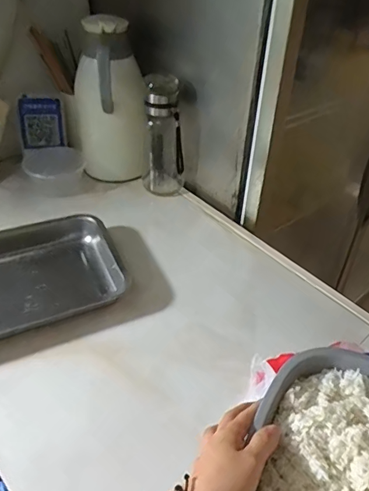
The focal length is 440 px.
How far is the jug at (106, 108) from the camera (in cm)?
88.2
